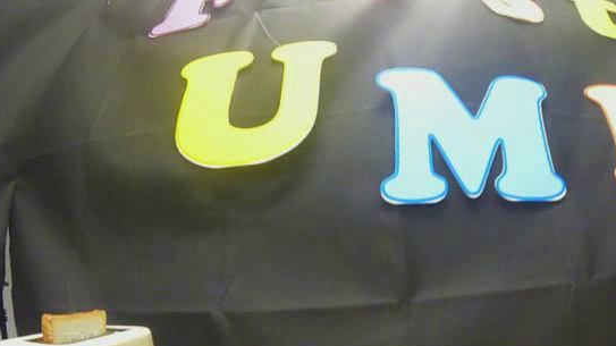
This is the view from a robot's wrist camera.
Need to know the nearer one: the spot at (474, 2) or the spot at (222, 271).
The spot at (222, 271)
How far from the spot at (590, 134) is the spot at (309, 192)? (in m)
0.56 m
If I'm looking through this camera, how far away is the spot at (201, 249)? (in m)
0.59 m
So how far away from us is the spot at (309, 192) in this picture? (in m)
0.60 m
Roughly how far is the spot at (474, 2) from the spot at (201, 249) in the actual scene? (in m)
0.85 m
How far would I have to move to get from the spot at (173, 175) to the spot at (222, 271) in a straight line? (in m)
0.22 m
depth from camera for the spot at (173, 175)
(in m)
0.65 m
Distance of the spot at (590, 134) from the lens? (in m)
0.59 m
